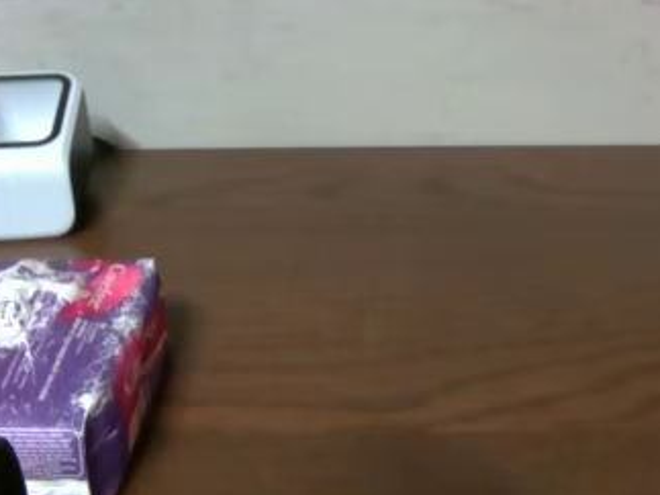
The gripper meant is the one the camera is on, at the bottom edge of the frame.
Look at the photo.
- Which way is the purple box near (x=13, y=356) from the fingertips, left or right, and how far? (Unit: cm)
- 13.8 cm to the left.
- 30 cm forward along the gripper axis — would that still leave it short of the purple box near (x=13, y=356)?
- No.
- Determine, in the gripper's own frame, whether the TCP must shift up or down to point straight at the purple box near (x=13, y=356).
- Down.
